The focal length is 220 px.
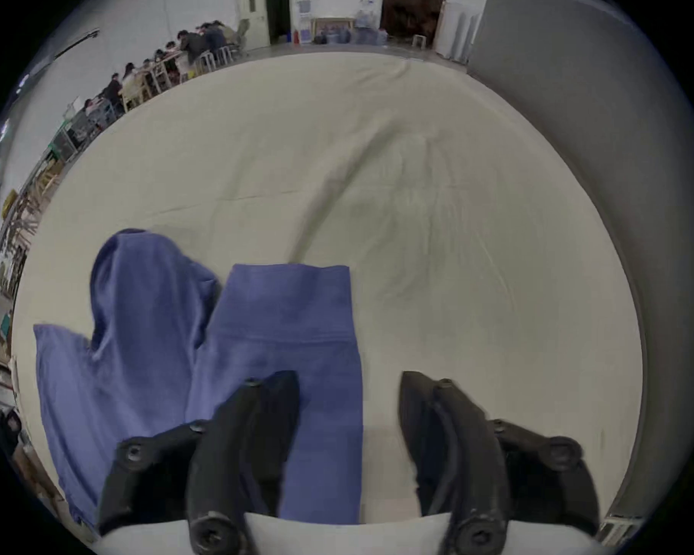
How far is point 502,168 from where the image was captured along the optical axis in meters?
0.221

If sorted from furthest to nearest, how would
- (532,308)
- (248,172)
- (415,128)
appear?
(415,128), (248,172), (532,308)

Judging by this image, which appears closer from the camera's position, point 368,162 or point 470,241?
point 470,241

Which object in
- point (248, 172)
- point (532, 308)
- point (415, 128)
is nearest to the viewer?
point (532, 308)

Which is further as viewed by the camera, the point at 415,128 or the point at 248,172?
the point at 415,128

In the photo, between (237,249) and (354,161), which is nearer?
(237,249)

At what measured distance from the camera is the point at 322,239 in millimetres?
163

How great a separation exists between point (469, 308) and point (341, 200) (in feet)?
0.448

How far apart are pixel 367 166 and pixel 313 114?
146 millimetres

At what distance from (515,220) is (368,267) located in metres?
0.176

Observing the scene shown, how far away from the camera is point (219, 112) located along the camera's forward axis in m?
0.270

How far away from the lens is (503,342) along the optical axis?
5.34 inches

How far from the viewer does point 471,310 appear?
14.5cm

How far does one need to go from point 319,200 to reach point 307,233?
36 mm

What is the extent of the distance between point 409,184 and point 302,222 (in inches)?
4.29

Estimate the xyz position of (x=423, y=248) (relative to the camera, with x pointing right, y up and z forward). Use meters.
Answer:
(0.060, 0.023, 0.163)

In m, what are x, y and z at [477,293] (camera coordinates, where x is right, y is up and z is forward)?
(0.102, -0.012, 0.149)

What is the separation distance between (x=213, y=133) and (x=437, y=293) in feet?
1.179

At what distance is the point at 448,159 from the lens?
215 millimetres

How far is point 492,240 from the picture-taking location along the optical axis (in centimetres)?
17.0

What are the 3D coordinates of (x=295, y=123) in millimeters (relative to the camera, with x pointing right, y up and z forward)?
(-68, 205, 236)

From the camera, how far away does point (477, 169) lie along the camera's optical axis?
0.696ft

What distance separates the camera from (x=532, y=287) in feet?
0.500
